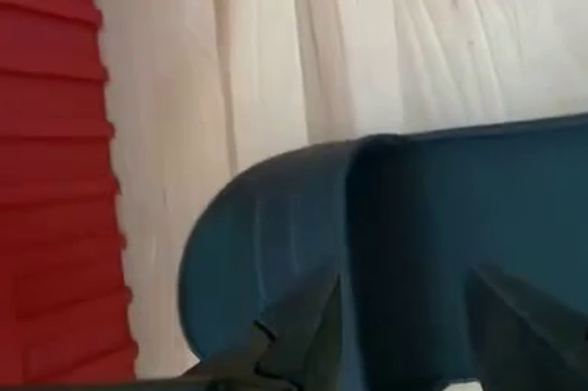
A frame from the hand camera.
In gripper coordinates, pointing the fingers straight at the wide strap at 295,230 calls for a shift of 3.2 centimeters to the left and 2.2 centimeters down.
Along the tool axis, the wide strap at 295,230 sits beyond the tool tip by 6.8 centimeters.
